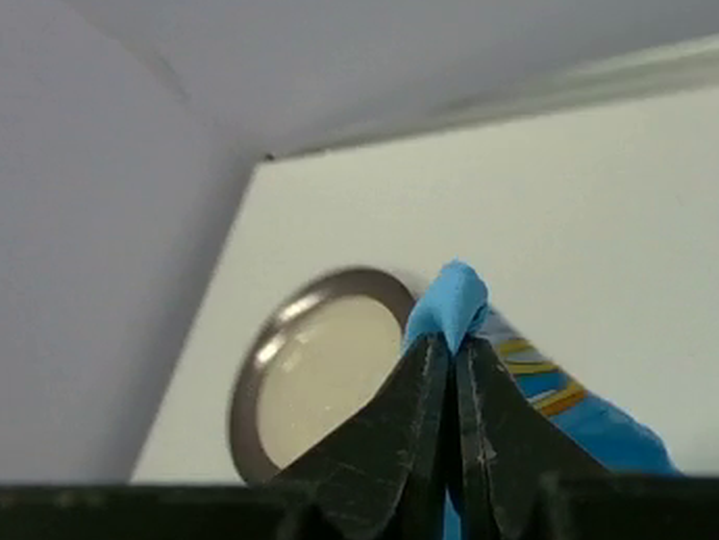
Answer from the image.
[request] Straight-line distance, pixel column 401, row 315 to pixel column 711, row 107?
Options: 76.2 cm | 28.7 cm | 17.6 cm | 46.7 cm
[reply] 28.7 cm
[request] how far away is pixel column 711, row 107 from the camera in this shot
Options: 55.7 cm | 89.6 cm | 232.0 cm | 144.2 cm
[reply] 55.7 cm
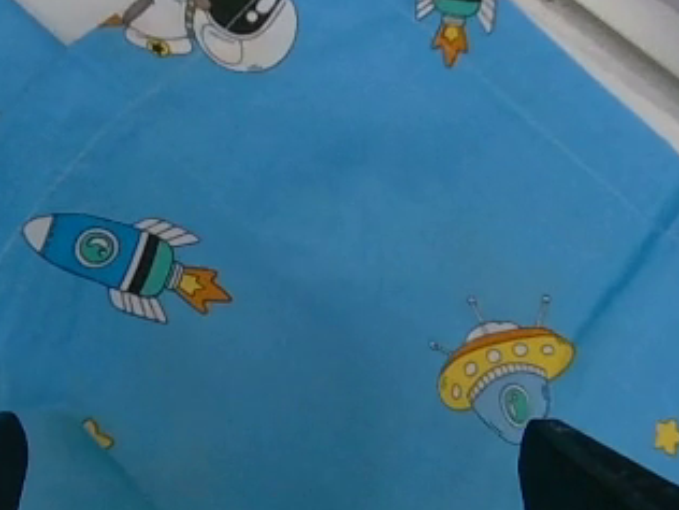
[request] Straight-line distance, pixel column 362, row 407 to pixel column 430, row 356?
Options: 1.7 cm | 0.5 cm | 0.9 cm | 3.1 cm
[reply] 3.1 cm
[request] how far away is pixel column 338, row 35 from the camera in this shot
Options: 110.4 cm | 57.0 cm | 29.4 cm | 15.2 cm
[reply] 29.4 cm
